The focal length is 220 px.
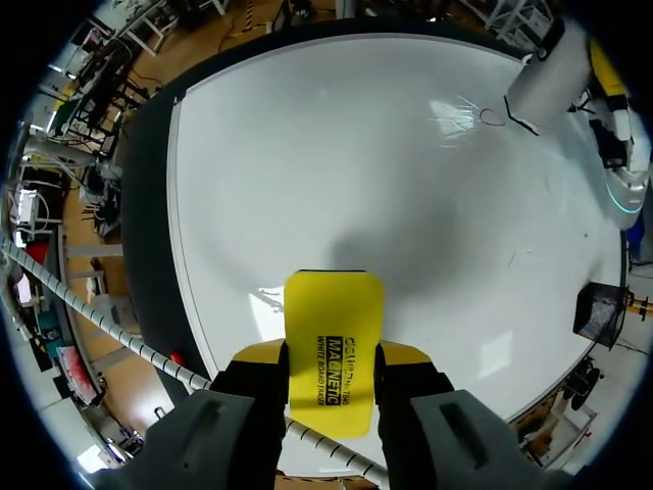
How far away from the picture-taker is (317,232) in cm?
17.7

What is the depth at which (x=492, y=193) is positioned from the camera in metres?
0.165

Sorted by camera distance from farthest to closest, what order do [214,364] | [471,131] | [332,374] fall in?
[214,364] > [471,131] > [332,374]

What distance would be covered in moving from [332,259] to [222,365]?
16.7cm

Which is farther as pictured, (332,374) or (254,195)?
(254,195)

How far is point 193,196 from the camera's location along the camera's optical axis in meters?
0.186

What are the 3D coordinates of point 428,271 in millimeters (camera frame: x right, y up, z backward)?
(82, -18, -171)

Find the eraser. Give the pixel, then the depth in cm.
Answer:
(334,352), 9.3 cm

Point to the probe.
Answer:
(548, 75)

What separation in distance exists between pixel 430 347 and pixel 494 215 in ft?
0.465

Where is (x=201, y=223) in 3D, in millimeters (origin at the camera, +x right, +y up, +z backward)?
(-130, 27, -186)

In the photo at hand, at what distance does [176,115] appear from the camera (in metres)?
0.190

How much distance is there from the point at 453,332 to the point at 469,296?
0.037 meters

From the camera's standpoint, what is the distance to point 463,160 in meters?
0.167

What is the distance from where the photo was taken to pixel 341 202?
17.6 cm

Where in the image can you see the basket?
[594, 311]

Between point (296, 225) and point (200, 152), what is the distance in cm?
14.2

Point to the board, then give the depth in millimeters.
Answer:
(357, 174), 174 millimeters

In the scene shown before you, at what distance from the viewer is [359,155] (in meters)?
0.174

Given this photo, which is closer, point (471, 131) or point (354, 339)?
point (354, 339)

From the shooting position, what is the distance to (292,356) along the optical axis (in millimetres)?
93
